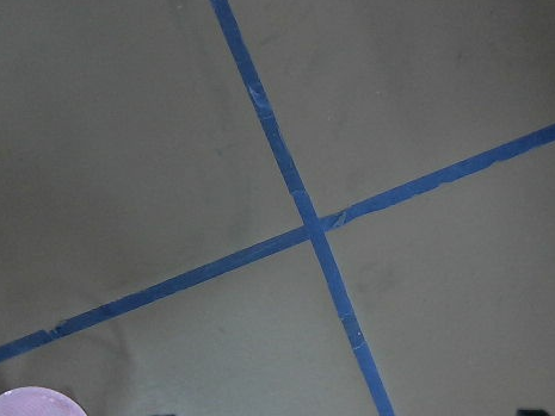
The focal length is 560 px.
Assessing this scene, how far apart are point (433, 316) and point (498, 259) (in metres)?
0.06

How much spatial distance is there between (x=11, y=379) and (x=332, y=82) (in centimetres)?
29.0

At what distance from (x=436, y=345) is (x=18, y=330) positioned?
27.7 cm

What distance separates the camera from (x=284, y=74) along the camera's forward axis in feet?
1.14

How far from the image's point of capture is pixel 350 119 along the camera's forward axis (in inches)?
13.72

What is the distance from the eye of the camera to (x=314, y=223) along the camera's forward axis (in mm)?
357

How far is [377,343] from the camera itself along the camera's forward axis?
0.36 metres

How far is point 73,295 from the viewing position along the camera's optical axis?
14.53 inches

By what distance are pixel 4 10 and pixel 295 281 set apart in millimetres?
247

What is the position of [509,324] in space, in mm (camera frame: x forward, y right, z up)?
(358, 153, -77)

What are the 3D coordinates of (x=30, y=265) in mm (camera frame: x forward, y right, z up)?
(368, -161, -37)

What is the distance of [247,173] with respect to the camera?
1.165ft

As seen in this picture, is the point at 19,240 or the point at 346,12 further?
the point at 19,240

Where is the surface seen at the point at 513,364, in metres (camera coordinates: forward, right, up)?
(0.361, 0.158, -0.104)

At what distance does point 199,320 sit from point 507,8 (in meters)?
0.28

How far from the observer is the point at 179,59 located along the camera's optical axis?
34.9 centimetres

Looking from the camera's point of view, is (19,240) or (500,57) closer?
(500,57)

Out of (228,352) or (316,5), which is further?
(228,352)

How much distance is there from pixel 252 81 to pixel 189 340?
0.569ft

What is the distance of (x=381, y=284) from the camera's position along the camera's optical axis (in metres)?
0.36

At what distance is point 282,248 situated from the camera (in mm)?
360
